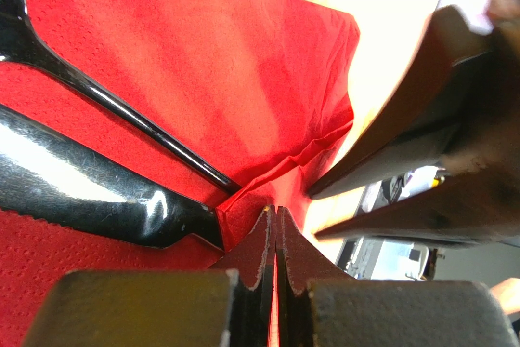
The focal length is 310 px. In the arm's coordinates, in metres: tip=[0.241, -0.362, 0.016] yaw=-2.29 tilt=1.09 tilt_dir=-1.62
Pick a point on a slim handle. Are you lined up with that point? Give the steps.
Slim handle: pixel (145, 130)
Spot straight below the gripper: (267, 213)
Offset right in the image: about -0.060 m
Offset up in the image: about 0.047 m
Image right, in the arm's axes = (cos(yaw), sin(yaw)) = (cos(-2.29), sin(-2.29)) = (-0.659, -0.752)
Image up, in the arm's axes = (-sin(yaw), cos(yaw)) = (0.752, -0.659)
Move = offset right * image right + offset up * image up = -0.060 * (-0.659, -0.752) + 0.047 * (0.752, -0.659) = (0.075, 0.014) m
New position = tip + move = (0.241, -0.362) + (0.075, 0.014) = (0.316, -0.348) m
Distance to move = sqrt(0.075^2 + 0.014^2) = 0.076 m
Lined up (within 0.02 m)? 0.076 >= 0.02, so no
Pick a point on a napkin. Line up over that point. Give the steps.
Napkin: pixel (240, 72)
Spot straight below the gripper: (267, 213)
Offset right in the image: about -0.017 m
Offset up in the image: about 0.065 m
Image right, in the arm's axes = (cos(yaw), sin(yaw)) = (cos(-2.29), sin(-2.29)) = (-0.659, -0.752)
Image up, in the arm's axes = (-sin(yaw), cos(yaw)) = (0.752, -0.659)
Move = offset right * image right + offset up * image up = -0.017 * (-0.659, -0.752) + 0.065 * (0.752, -0.659) = (0.060, -0.030) m
New position = tip + move = (0.241, -0.362) + (0.060, -0.030) = (0.301, -0.392) m
Distance to move = sqrt(0.060^2 + (-0.030)^2) = 0.067 m
Already lined up (within 0.02 m)? 0.067 >= 0.02, so no
